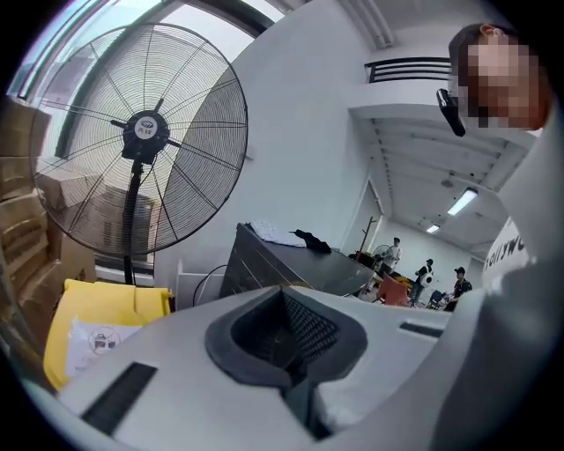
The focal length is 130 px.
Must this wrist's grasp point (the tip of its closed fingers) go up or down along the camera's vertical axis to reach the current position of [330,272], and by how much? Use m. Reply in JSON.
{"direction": "down", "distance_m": 0.105}

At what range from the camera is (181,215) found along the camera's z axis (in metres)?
0.444

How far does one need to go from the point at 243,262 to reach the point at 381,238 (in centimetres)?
551.1

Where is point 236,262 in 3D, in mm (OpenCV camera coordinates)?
(-195, 164, 549)

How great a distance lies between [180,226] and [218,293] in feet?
1.588

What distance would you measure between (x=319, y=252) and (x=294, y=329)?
57.2 centimetres

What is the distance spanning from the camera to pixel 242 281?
489mm

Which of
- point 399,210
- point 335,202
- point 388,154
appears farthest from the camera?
point 399,210

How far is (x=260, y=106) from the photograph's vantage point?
688 mm

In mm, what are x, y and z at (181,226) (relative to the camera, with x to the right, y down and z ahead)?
(-388, 9, 449)

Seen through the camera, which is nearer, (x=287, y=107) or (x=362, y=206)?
(x=287, y=107)

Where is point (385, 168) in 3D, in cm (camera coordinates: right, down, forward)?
(223.7, -120.3, 231.3)

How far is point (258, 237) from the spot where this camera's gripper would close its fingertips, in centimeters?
40.0

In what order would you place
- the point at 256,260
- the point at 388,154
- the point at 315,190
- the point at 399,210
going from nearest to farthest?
the point at 256,260
the point at 315,190
the point at 388,154
the point at 399,210

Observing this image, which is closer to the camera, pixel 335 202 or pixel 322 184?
pixel 322 184

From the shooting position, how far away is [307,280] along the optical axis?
0.307 meters

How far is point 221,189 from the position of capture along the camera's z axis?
528 mm

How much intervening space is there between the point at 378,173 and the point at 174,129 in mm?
3200

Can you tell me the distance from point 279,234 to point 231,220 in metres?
0.425

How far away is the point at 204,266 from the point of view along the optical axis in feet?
2.708

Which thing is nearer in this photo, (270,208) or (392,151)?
(270,208)

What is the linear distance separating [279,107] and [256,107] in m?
0.192

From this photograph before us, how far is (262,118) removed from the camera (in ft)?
2.397

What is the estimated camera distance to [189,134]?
371 millimetres

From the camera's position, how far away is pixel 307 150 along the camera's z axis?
41.47 inches

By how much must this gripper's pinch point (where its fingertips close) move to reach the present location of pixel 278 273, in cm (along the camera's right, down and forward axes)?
(-1.8, 8.6, 25.4)

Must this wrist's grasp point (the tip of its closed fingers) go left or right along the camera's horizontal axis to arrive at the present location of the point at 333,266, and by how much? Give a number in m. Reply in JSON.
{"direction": "right", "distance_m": 0.193}
